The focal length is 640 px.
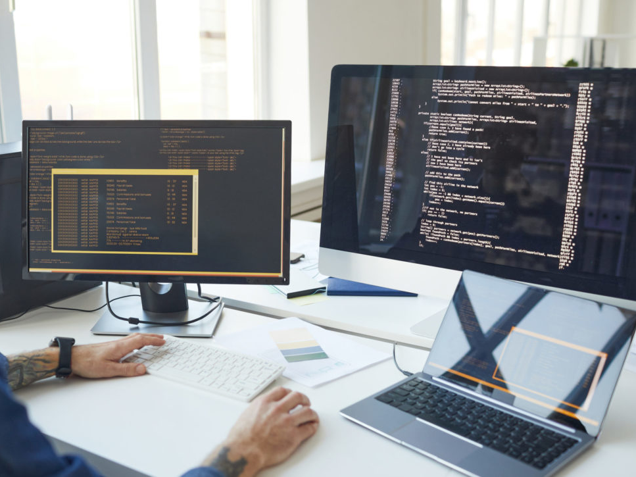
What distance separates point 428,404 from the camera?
3.35ft

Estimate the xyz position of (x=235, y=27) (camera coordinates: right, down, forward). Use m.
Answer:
(-0.42, -1.08, 3.28)

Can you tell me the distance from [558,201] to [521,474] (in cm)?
51

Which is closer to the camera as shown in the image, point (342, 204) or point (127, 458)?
point (127, 458)

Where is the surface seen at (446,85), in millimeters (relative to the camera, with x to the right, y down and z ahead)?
(245, -292, 1240)

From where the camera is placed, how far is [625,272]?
3.58 ft

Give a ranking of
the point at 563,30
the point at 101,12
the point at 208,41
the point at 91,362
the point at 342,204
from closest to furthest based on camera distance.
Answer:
the point at 91,362 < the point at 342,204 < the point at 101,12 < the point at 208,41 < the point at 563,30

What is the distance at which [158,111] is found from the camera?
2787 millimetres

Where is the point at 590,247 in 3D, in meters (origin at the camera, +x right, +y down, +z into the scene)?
(0.47, 0.01, 1.12)

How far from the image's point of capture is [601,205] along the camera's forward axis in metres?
1.11

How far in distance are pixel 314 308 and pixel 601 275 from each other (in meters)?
0.61

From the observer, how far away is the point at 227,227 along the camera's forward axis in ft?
4.29

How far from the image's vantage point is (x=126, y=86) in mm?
2681

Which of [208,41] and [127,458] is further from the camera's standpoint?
[208,41]

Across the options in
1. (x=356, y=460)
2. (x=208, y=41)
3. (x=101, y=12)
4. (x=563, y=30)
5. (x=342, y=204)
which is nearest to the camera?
(x=356, y=460)

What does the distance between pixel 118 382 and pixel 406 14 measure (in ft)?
11.3

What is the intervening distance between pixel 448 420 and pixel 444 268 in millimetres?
378

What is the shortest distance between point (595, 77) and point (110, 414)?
0.97 metres

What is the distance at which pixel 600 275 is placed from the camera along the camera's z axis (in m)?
1.11

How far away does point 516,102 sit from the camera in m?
1.17

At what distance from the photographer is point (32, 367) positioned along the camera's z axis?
1.11 metres

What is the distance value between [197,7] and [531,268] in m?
2.36

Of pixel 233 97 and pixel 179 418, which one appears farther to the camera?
pixel 233 97
